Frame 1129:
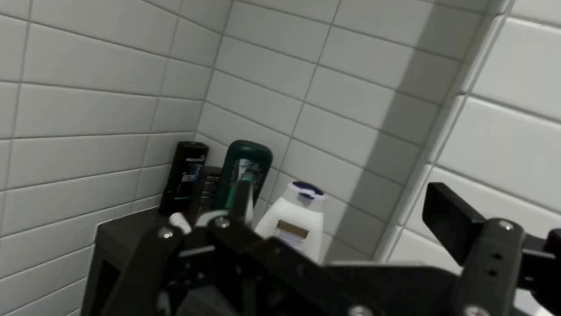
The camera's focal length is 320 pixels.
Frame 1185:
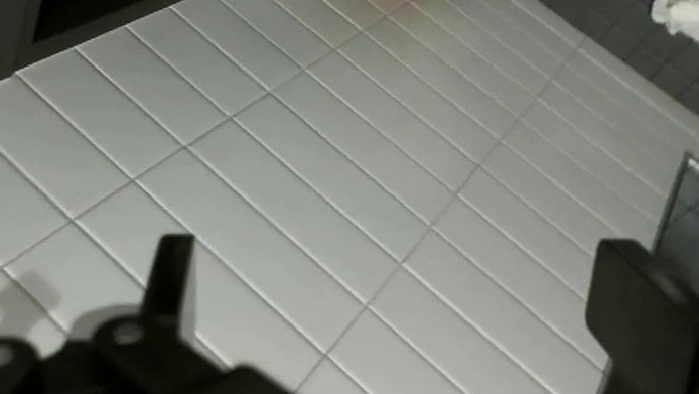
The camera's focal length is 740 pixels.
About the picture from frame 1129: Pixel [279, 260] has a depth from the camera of 8.8 centimeters.
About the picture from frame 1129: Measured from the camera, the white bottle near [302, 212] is 46.7 centimeters away.
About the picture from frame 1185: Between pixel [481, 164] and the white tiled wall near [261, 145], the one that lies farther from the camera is pixel [481, 164].
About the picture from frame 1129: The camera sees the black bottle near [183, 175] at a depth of 68.9 centimeters.
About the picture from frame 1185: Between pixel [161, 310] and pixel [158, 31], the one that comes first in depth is pixel [161, 310].
